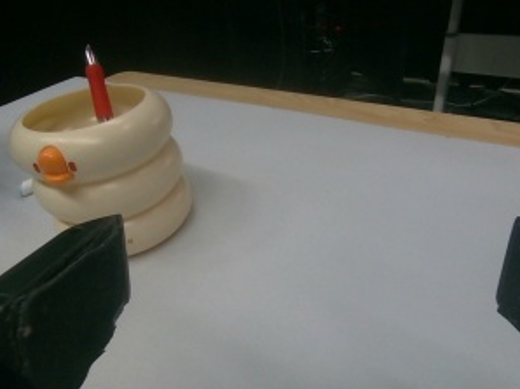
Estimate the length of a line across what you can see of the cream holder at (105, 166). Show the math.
Real size ≈ 9.5 cm
Opposite edges: (34, 190), (180, 153)
Apparent size = √((180 - 34)² + (190 - 153)²) = 151 px
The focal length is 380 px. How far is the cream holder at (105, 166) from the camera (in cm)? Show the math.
Distance = focal length · real size / apparent size = 380 · 9.5 / 151 = 23.9 cm
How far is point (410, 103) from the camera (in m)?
1.847
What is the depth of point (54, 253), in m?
0.068
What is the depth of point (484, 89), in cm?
184.5
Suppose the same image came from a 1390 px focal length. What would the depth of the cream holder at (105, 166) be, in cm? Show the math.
Distance = focal length · real size / apparent size = 1390 · 9.5 / 151 = 87.5 cm
